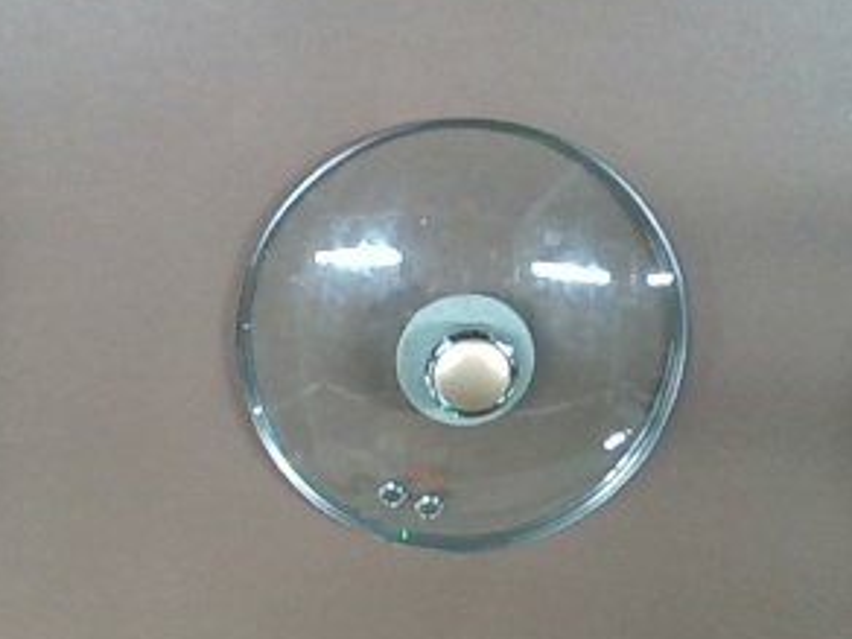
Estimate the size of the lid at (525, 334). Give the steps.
Physical size ~ 24.0 cm
Edge pixels: (237, 334), (687, 334)
Apparent size = 687 - 237 = 450 px
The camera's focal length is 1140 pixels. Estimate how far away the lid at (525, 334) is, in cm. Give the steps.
Distance from the camera = focal length * physical size / apparent size = 1140 * 24.0 / 450 = 60.8 cm
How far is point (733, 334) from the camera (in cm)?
60.4
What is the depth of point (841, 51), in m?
0.570
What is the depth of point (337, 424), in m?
0.623
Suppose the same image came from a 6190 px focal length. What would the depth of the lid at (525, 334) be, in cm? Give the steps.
Distance from the camera = focal length * physical size / apparent size = 6190 * 24.0 / 450 = 330.1 cm
